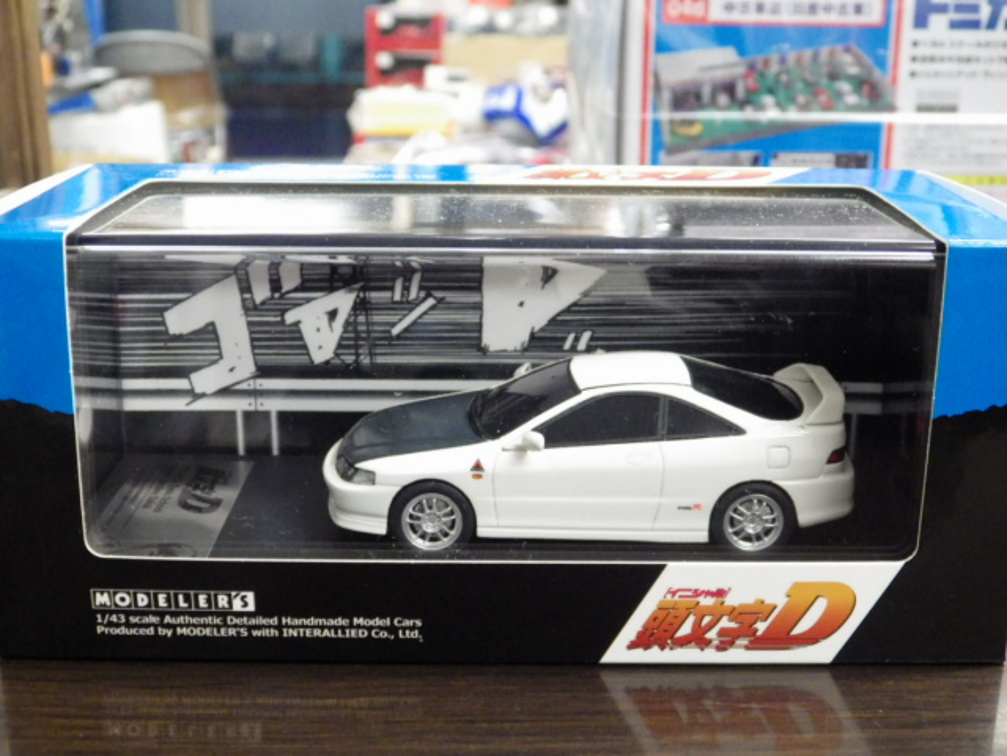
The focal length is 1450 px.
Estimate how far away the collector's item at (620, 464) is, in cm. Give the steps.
Edges: (321, 464), (853, 464)
Real size ≈ 10.5 cm
Size in the image = 853 - 321 = 532 px
Distance from the camera = focal length * real size / size in the image = 1450 * 10.5 / 532 = 28.6 cm
